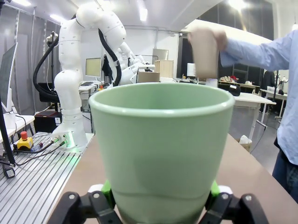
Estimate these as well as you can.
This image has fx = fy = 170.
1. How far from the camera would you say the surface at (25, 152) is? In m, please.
The camera sees the surface at (25, 152) at a depth of 0.683 metres.
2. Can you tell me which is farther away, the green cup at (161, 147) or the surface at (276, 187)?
Seen from the camera, of the green cup at (161, 147) and the surface at (276, 187) the further one is the surface at (276, 187).
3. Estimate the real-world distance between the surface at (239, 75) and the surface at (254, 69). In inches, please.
The surface at (239, 75) and the surface at (254, 69) are 31.9 inches apart.
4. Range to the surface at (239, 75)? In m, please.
The surface at (239, 75) lies at roughly 5.966 metres from the camera.
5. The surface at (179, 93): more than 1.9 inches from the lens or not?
yes
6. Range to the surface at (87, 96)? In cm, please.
Looking through the camera, the surface at (87, 96) is about 237.9 centimetres away.
